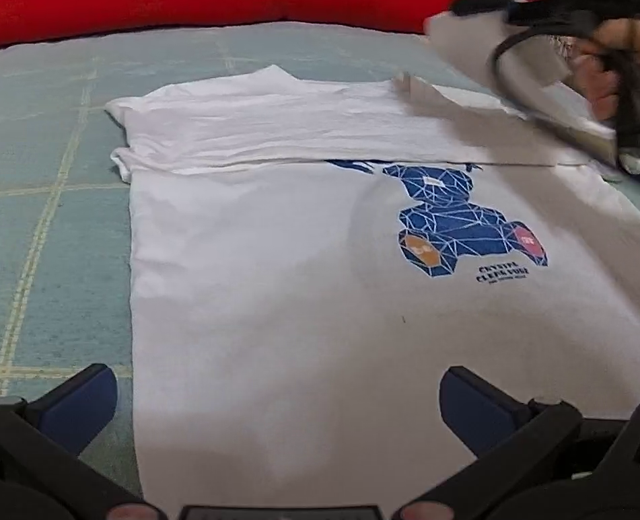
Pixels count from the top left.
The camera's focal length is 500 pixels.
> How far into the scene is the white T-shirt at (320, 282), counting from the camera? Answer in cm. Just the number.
25.8
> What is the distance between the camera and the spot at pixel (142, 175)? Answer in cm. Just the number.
29.6
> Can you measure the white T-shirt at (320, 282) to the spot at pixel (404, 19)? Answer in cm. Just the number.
69.7
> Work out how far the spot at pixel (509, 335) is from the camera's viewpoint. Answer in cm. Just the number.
24.7
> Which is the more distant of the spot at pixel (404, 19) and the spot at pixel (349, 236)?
spot at pixel (404, 19)
